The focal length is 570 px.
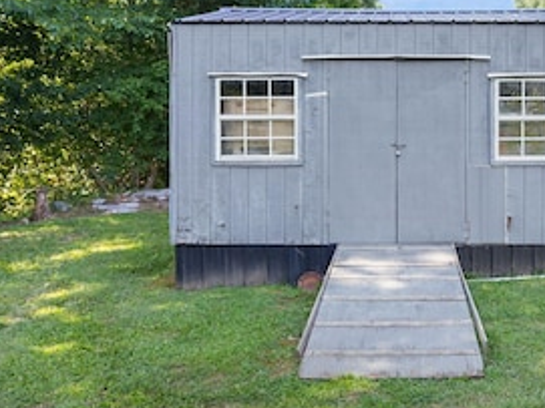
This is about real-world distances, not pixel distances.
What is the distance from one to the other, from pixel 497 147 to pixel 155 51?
8.28m

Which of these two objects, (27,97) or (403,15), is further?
(27,97)

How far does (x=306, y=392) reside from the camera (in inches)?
150

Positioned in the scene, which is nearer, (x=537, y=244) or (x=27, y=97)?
(x=537, y=244)

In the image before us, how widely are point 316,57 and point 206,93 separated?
1.20 meters

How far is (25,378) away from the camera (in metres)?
4.53

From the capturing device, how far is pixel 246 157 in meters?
6.18

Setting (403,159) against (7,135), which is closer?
(403,159)

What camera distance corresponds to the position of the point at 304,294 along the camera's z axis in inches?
232

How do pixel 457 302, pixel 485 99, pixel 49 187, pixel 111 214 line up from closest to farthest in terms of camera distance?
pixel 457 302 → pixel 485 99 → pixel 111 214 → pixel 49 187

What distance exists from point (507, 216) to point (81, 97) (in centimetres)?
848

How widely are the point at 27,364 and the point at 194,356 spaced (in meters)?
1.15

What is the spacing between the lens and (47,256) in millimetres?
8111

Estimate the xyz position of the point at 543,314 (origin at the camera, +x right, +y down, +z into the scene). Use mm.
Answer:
(2325, 963, 4654)

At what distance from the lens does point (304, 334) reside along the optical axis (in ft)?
14.5

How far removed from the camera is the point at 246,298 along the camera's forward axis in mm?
5887

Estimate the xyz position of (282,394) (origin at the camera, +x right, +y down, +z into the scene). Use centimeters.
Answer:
(11, 117, 382)

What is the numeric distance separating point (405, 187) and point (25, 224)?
6916mm

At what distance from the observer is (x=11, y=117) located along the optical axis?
11.4 metres

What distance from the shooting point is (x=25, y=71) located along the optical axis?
11.5 metres

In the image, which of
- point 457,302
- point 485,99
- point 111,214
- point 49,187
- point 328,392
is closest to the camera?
point 328,392

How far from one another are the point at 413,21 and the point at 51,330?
4.29 meters

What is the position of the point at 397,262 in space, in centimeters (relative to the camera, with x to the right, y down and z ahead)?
(123, 56, 551)
